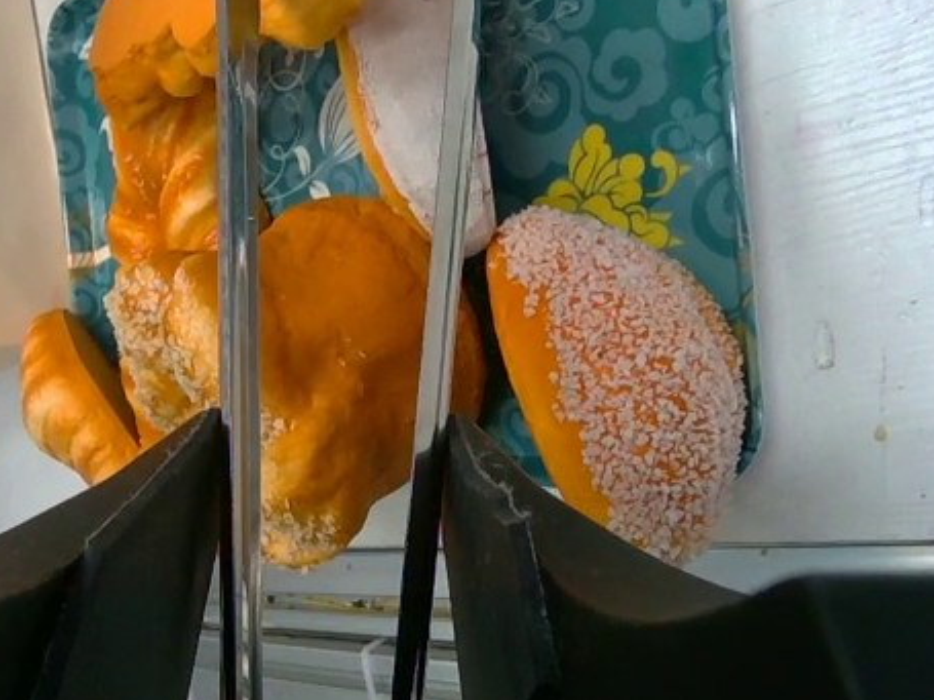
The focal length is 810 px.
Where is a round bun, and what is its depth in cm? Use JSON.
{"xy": [620, 354], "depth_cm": 20.9}
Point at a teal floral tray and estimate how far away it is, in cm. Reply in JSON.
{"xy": [606, 56], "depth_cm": 26.5}
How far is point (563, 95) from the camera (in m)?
0.276
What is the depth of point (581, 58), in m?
0.271
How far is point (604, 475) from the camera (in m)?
0.213
